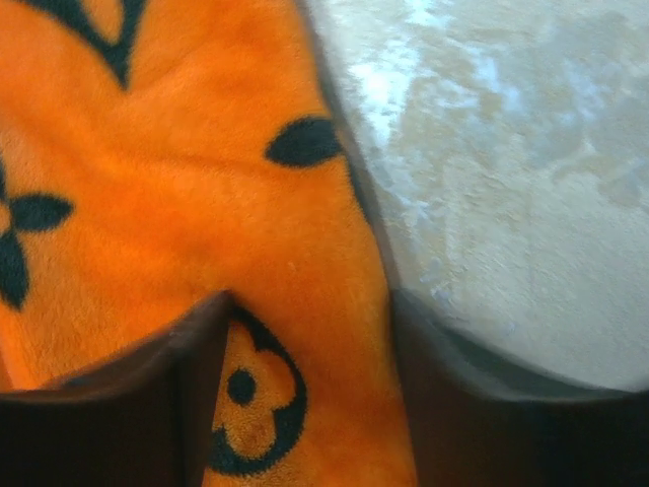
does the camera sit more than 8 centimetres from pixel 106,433 no
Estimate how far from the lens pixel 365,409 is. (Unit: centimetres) 14 centimetres
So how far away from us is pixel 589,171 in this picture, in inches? 5 inches
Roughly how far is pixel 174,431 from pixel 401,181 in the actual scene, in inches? 4 inches
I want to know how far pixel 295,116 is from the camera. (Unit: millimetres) 132 millimetres
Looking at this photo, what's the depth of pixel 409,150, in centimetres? 14 centimetres
